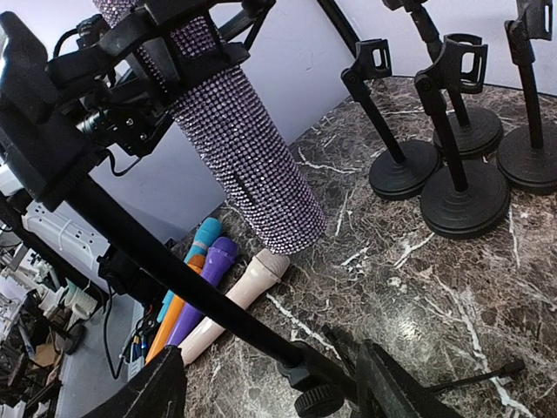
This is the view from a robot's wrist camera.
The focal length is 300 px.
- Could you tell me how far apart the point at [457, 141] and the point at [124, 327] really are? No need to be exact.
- 74 centimetres
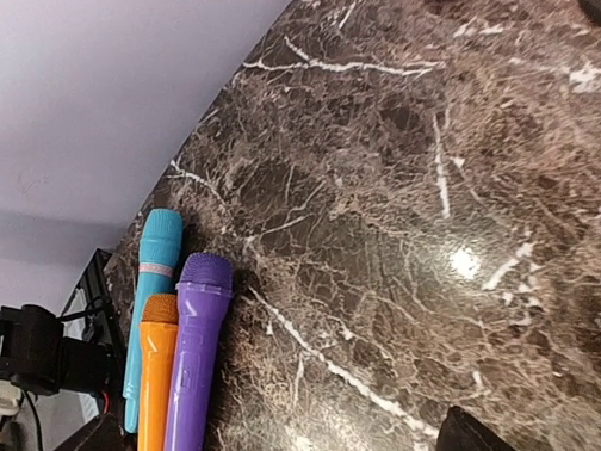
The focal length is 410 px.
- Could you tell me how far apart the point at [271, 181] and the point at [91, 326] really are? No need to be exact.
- 32 centimetres
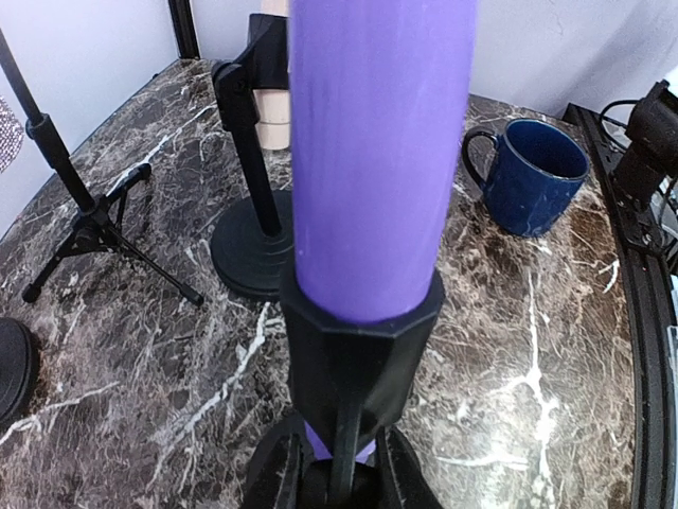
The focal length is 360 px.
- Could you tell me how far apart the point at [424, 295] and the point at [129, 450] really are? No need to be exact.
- 25 centimetres
